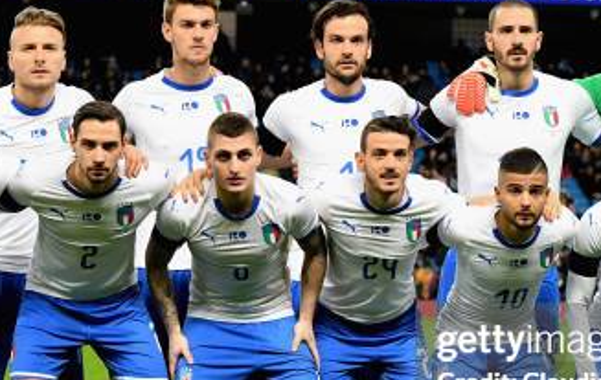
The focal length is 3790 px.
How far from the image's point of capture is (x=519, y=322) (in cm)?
1793

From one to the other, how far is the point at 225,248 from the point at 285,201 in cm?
36

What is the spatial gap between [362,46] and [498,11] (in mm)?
689

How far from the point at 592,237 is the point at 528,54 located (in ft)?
4.65

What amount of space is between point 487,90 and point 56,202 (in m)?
2.51

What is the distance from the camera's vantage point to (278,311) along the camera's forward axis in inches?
704

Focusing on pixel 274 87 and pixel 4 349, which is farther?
pixel 274 87

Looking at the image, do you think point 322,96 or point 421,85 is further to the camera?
point 421,85

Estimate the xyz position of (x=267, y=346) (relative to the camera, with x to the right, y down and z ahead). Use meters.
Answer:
(-0.15, 0.73, 17.62)

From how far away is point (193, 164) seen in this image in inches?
746

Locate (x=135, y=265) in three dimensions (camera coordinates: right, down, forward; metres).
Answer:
(-0.80, 0.36, 18.34)

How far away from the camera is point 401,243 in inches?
698

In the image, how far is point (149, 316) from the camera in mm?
18731

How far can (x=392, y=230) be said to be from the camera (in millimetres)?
17685

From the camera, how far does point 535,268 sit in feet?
57.8

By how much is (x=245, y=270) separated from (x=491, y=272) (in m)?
1.15

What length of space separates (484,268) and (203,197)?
136 centimetres

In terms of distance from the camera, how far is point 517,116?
1875 centimetres

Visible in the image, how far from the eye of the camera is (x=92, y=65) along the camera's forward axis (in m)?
78.4

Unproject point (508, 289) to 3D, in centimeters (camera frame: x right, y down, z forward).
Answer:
(97, 46, 1773)

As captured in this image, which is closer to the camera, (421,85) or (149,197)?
(149,197)
